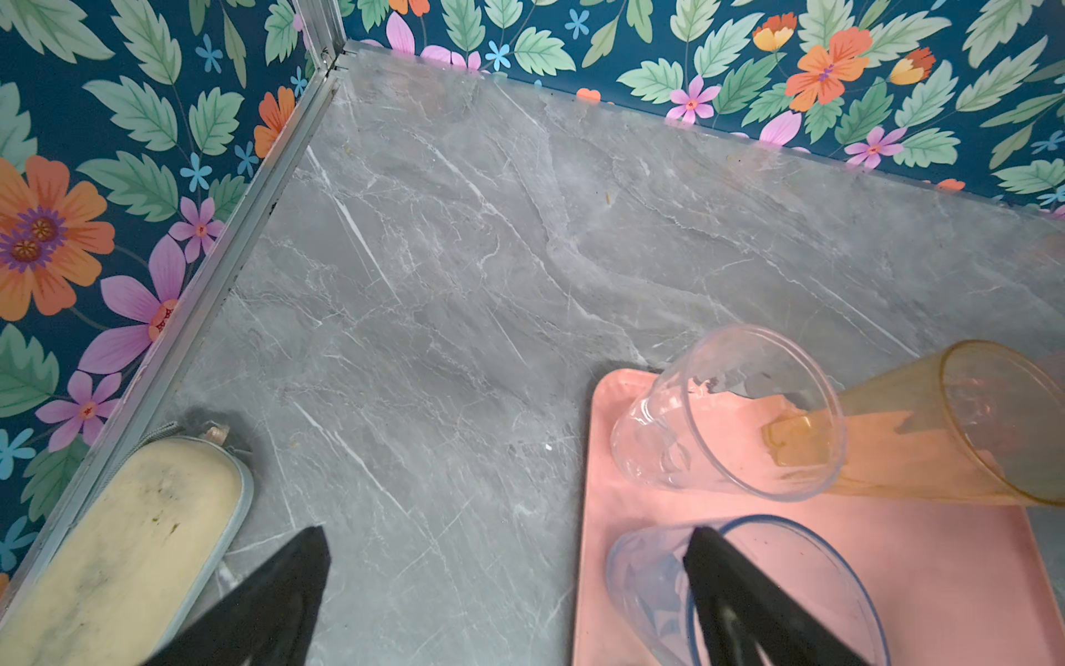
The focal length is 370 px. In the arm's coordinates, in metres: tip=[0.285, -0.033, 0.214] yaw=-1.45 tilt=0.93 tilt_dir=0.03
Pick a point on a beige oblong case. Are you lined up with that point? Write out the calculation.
Beige oblong case: at (105, 606)
Where the gripper would land if it went straight down: (483, 537)
Gap right in the picture ≈ -0.206 m
Gap up in the picture ≈ -0.031 m
Picture right, in the arm's axes = (cos(yaw), sin(yaw)) = (cos(-1.45), sin(-1.45)) = (0.121, -0.993)
Picture up, in the arm's axes = (-sin(yaw), cos(yaw)) = (0.993, 0.121)
Move = gap right × picture right + gap up × picture up = -0.206 × (0.121, -0.993) + (-0.031) × (0.993, 0.121) = (-0.056, 0.201) m
Target = tip + move = (0.285, -0.033) + (-0.056, 0.201) = (0.229, 0.168) m
Distance to move = √((-0.056)² + 0.201²) = 0.209 m
Lined up (within 0.02 m)? 0.209 ≥ 0.02, so no
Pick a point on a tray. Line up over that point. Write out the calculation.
Tray: at (948, 563)
Where the gripper would land if it went straight down: (483, 537)
Gap right in the picture ≈ 0.378 m
Gap up in the picture ≈ -0.018 m
Picture right, in the arm's axes = (cos(yaw), sin(yaw)) = (cos(-1.45), sin(-1.45)) = (0.121, -0.993)
Picture up, in the arm's axes = (-sin(yaw), cos(yaw)) = (0.993, 0.121)
Move = gap right × picture right + gap up × picture up = 0.378 × (0.121, -0.993) + (-0.018) × (0.993, 0.121) = (0.028, -0.378) m
Target = tip + move = (0.285, -0.033) + (0.028, -0.378) = (0.313, -0.411) m
Distance to move = √(0.028² + (-0.378)²) = 0.379 m
Lined up already (within 0.02 m)? 0.379 ≥ 0.02, so no
